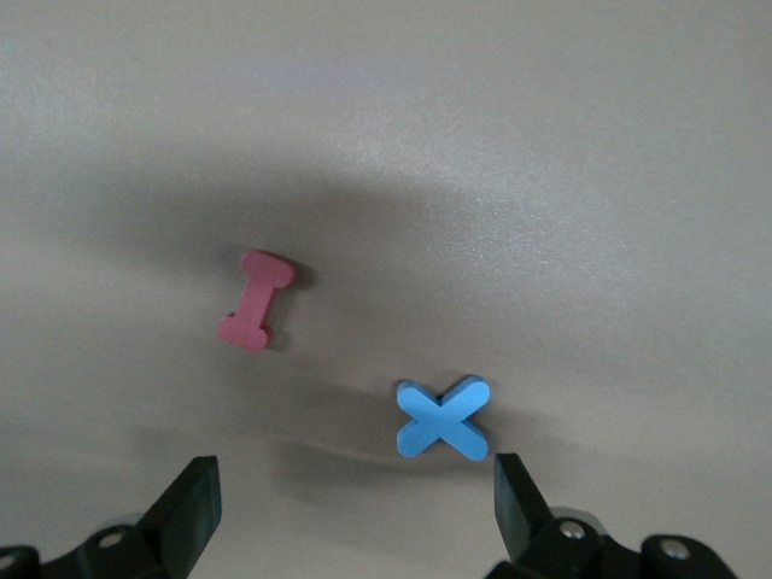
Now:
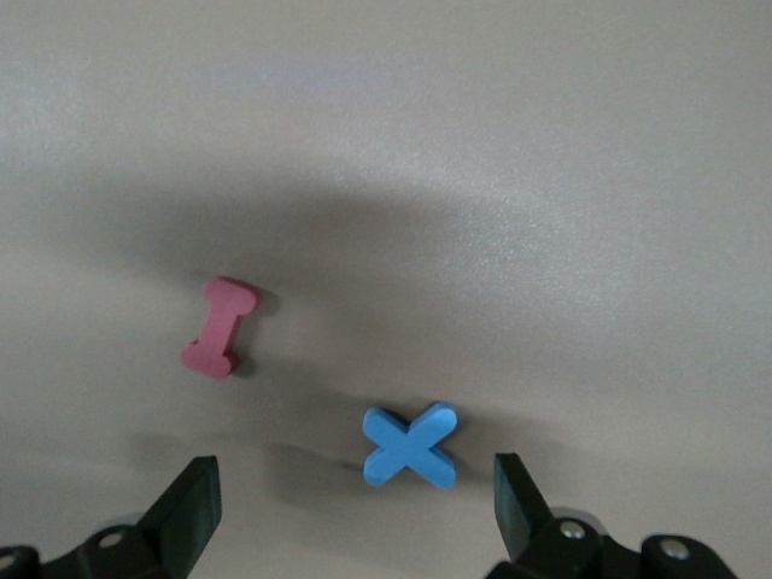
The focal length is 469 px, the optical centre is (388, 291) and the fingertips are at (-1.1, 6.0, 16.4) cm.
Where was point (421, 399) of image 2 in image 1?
[454, 373]
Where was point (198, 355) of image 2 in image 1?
[235, 327]
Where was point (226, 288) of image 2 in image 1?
[263, 261]
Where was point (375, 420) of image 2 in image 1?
[409, 392]
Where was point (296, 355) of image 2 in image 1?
[329, 329]
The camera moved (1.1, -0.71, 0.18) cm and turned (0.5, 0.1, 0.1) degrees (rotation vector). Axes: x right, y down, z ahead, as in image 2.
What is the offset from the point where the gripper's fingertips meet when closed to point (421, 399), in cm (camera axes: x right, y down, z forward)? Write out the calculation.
In image 1: (454, 373)
Lens distortion: small
Without the rotation = (454, 373) rotated by (-0.5, -0.1, -0.1) degrees = (453, 377)
Shift in x = 453 − 421 = 32 px
Pixels from centre = 453 − 388 = 65 px
Depth = (focal length × move right − pixels from centre × move ahead) ÷ shift = (469 × 1.1 − 65 × 0.18) ÷ 32 = (515.9 − 11.7) ÷ 32 = 504.2 ÷ 32 = 15.8 cm
Right of the camera = (x − centre x) × depth ÷ focal length = (421 − 388) × 15.8 ÷ 469 = 1.1 cm
Down from the camera = (y − centre y) × depth ÷ focal length = (399 − 291) × 15.8 ÷ 469 = 3.6 cm
From the fingertips = (right, down, depth) − fingertips = (1.1, 3.6, 15.8) − (-1.1, 6.0, 16.4) = (2.2, -2.4, -0.6) cm
Is that point where the fingertips would close? no
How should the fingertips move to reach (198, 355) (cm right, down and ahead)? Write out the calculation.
In image 1: (235, 327)
Lens distortion: small
Without the rotation = (235, 327) rotated by (-0.5, -0.1, -0.1) degrees = (234, 331)
Shift in x = 234 − 198 = 36 px
Pixels from centre = 234 − 388 = -154 px
Depth = (focal length × move right − pixels from centre × move ahead) ÷ shift = (469 × 1.1 − (-154) × 0.18) ÷ 36 = (515.9 − (-27.72)) ÷ 36 = 543.62 ÷ 36 = 15.1 cm
Right of the camera = (x − centre x) × depth ÷ focal length = (198 − 388) × 15.1 ÷ 469 = -6.1 cm
Down from the camera = (y − centre y) × depth ÷ focal length = (355 − 291) × 15.1 ÷ 469 = 2.1 cm
From the fingertips = (right, down, depth) − fingertips = (-6.1, 2.1, 15.1) − (-1.1, 6.0, 16.4) = (-5.0, -3.9, -1.3) cm
Is that point where the fingertips would close? no
